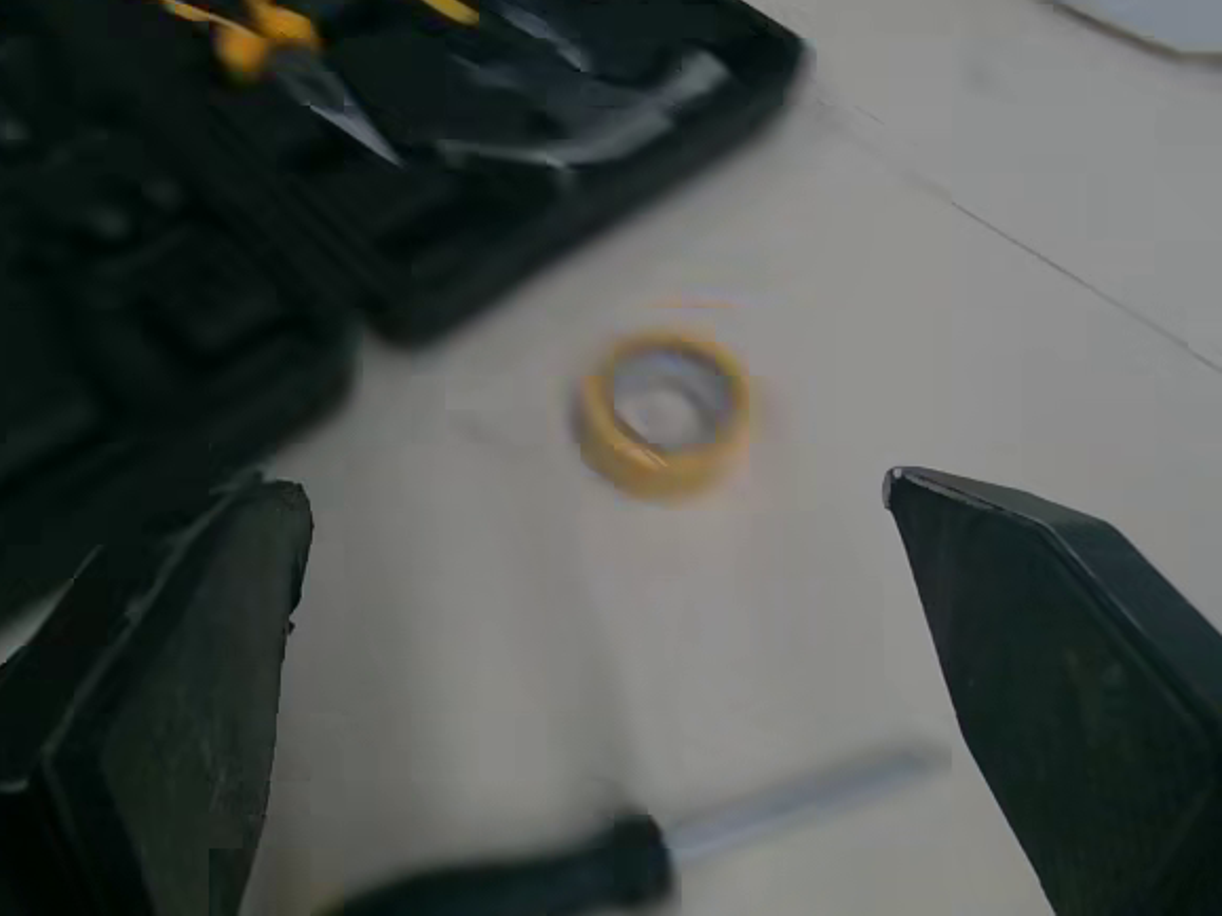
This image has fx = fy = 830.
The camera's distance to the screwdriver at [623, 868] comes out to 0.17 m.
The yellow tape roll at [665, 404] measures 0.05 m across.
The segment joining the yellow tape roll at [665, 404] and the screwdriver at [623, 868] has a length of 0.12 m.
